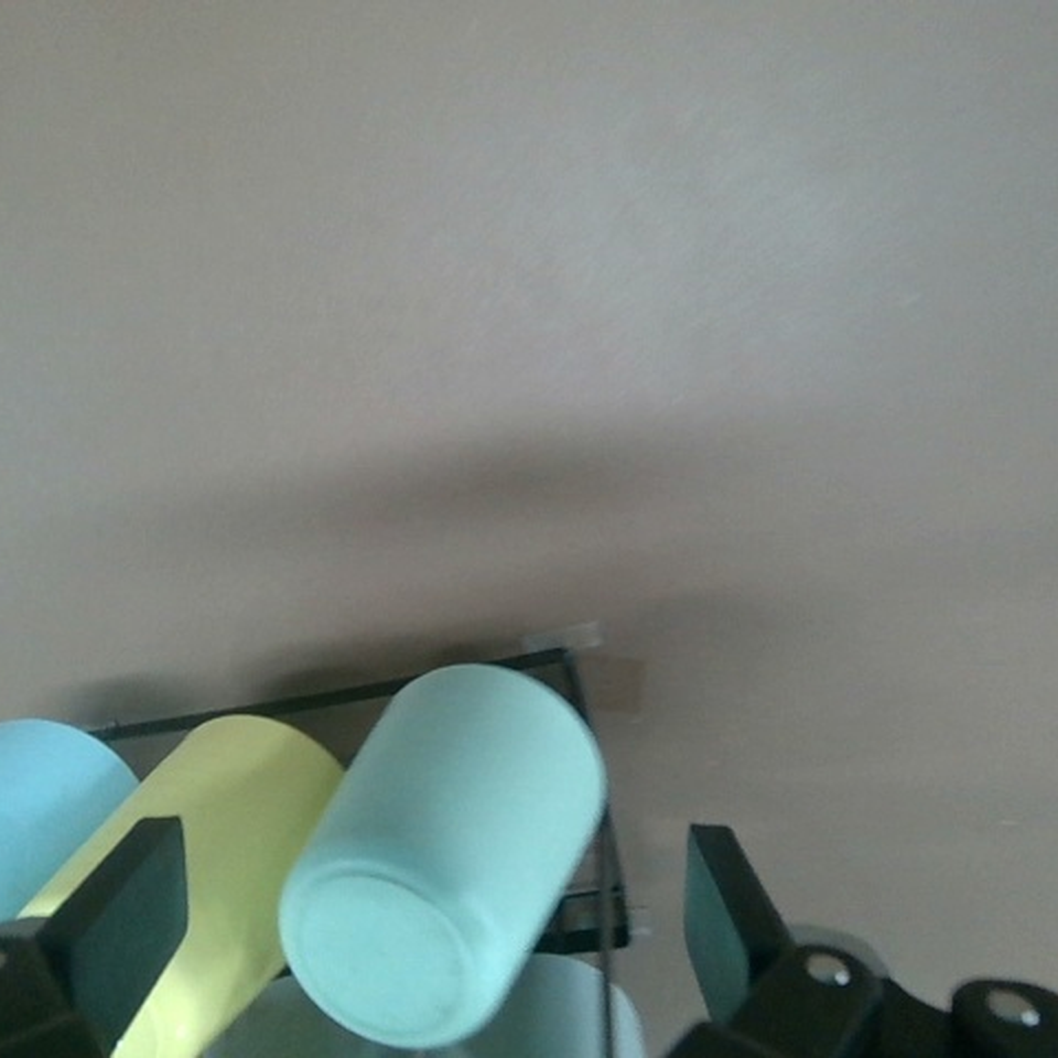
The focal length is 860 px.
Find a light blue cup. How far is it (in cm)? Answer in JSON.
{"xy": [422, 891], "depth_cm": 18.9}
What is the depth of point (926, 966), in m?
0.36
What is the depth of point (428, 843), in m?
0.20
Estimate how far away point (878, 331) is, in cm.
30.8
